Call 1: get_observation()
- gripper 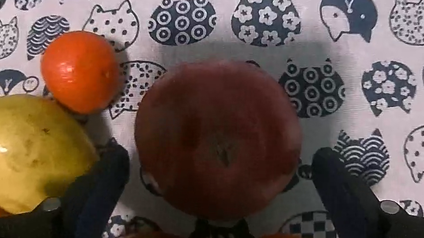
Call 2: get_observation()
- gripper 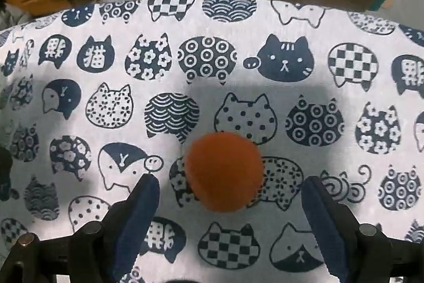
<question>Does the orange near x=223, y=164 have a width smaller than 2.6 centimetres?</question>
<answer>no</answer>
